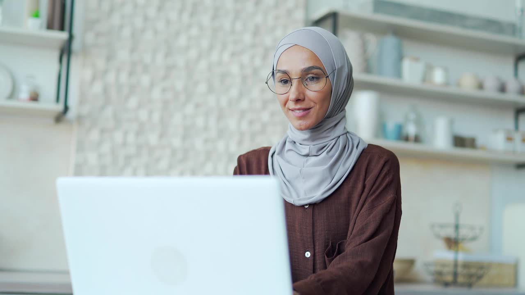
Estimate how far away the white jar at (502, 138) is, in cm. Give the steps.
Endpoints: (490, 140), (514, 140)
True size ≈ 12.7 cm
Apparent size = 514 - 490 = 24 px
Focal length ≈ 560 px
Distance from the camera = focal length * true size / apparent size = 560 * 12.7 / 24 = 296.3 cm
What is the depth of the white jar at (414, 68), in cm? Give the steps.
Endpoints: (413, 56), (413, 83)
True size ≈ 13.0 cm
Apparent size = 83 - 56 = 27 px
Distance from the camera = focal length * true size / apparent size = 560 * 13.0 / 27 = 269.6 cm
